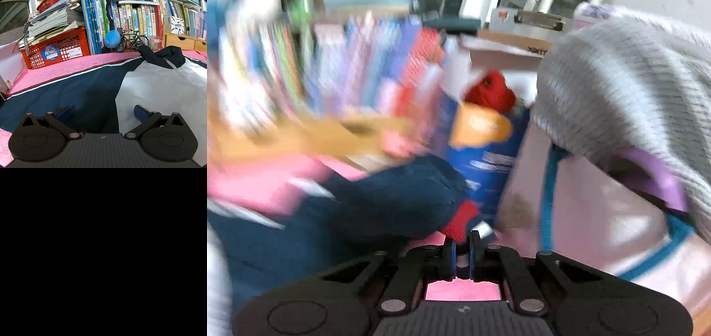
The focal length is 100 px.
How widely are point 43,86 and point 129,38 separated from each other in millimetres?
385

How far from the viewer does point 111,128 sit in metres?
0.118

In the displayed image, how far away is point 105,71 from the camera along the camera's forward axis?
9.20 inches

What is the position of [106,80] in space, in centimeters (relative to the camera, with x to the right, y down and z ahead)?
(0.7, -0.6, 20.4)

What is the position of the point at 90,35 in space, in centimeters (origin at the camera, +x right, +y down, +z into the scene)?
(-5.2, -19.7, 35.5)

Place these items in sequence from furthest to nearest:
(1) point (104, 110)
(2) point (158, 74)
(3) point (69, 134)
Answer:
(2) point (158, 74), (1) point (104, 110), (3) point (69, 134)

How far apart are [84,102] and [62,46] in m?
0.309

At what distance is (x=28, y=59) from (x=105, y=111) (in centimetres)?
49.1

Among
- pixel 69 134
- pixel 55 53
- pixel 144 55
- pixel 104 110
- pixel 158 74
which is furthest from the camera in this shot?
pixel 55 53

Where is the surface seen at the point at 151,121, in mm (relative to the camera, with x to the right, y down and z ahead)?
(43, 33, 74)

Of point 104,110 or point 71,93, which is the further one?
point 71,93

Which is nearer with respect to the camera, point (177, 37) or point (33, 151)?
point (33, 151)

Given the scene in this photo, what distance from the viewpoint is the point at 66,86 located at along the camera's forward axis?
0.729 ft

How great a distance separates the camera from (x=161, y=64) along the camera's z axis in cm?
23.9

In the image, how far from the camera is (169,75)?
0.192 m

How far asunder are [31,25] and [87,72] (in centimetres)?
38.6

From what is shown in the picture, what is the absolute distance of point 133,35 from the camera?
1.256 ft

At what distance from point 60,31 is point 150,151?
1.156 feet

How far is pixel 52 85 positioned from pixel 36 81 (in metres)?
0.112

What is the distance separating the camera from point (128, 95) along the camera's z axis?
0.530ft

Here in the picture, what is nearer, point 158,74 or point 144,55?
point 158,74

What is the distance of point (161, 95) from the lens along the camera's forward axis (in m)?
0.148

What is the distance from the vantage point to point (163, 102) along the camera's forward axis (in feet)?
0.443
